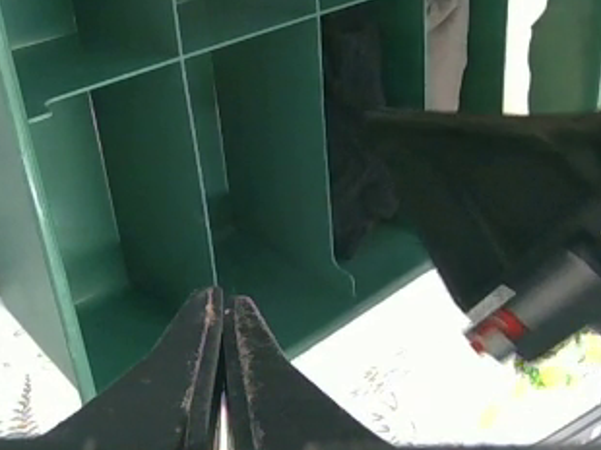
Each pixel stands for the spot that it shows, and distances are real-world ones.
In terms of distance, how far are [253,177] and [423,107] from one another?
2.99 inches

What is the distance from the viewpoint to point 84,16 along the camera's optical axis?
25.9cm

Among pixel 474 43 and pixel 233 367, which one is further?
pixel 474 43

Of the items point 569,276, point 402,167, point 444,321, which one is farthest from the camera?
point 444,321

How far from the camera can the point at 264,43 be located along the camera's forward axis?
278 mm

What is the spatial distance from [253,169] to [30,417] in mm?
140

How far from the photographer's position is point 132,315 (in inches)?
11.70

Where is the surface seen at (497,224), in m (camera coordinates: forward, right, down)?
(0.250, 0.063, 0.000)

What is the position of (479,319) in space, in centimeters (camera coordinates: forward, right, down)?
(24.2, 5.5, 2.9)

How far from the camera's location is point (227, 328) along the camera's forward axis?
122mm

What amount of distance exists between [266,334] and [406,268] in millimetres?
212

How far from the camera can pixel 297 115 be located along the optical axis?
28.0cm

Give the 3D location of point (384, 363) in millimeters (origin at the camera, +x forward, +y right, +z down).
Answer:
(492, 53, 88)

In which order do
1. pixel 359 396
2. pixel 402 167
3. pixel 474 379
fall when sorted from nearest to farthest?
pixel 402 167 → pixel 359 396 → pixel 474 379

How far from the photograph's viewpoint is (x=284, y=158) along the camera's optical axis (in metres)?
0.29

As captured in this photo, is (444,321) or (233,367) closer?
(233,367)

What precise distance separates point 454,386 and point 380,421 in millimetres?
83

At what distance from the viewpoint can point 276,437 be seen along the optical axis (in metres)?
0.08

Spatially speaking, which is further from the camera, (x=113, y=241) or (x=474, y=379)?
(x=474, y=379)

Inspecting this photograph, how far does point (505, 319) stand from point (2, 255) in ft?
0.53

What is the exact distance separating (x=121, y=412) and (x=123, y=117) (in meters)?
0.20

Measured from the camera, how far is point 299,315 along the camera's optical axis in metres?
0.29

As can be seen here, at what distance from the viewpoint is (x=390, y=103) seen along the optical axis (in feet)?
1.06
